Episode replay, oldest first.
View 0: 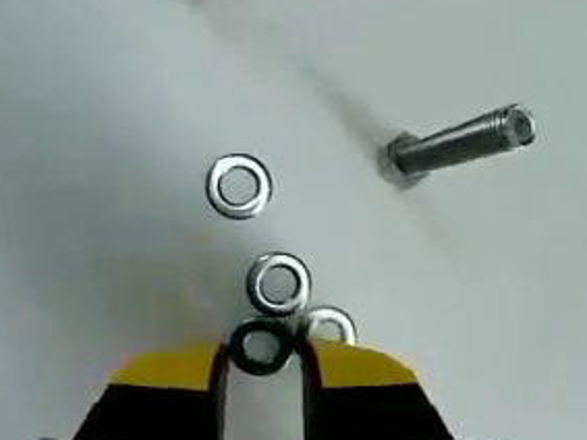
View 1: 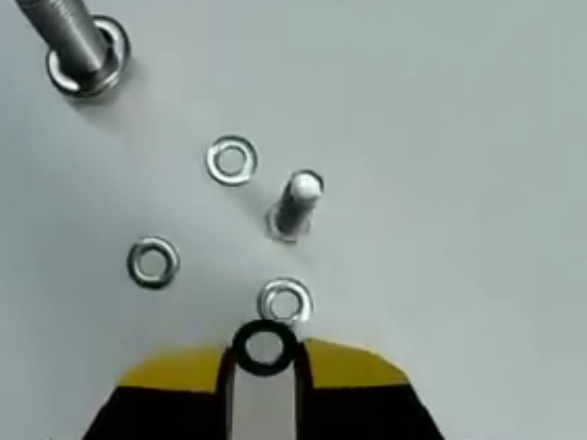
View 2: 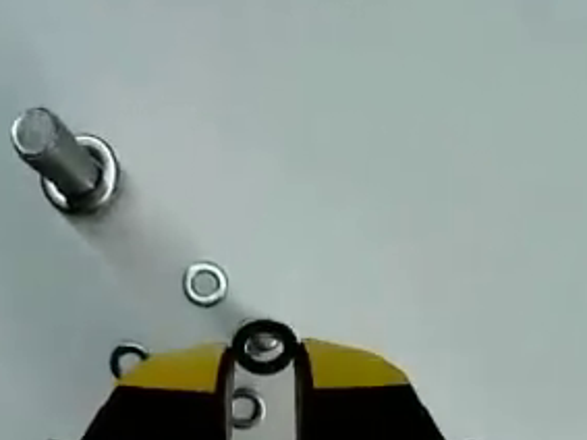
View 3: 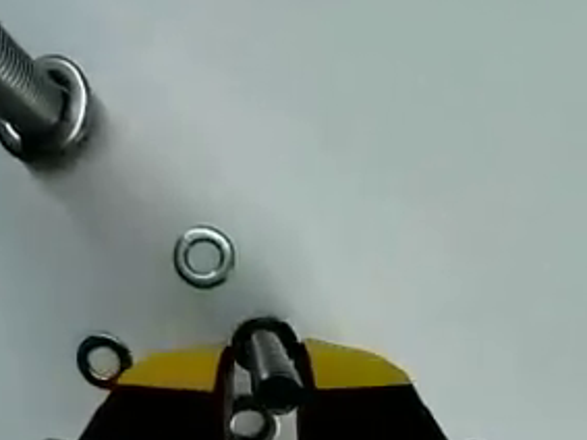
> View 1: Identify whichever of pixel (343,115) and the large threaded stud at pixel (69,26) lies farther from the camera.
Pixel (343,115).
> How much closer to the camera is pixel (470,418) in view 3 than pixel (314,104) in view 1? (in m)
0.030 m.
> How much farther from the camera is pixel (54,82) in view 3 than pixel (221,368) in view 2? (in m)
0.026 m.
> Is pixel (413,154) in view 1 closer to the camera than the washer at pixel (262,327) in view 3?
Nope.
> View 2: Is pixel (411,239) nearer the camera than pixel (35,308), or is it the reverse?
Pixel (35,308).
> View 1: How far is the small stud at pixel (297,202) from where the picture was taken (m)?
About 0.110 m.
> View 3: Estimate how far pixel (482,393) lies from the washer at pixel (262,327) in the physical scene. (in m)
About 0.087 m.
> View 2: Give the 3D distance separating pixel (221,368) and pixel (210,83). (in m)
About 0.153 m.
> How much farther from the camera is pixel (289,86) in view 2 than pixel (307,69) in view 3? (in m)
0.065 m.
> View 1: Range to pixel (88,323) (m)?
About 0.153 m.
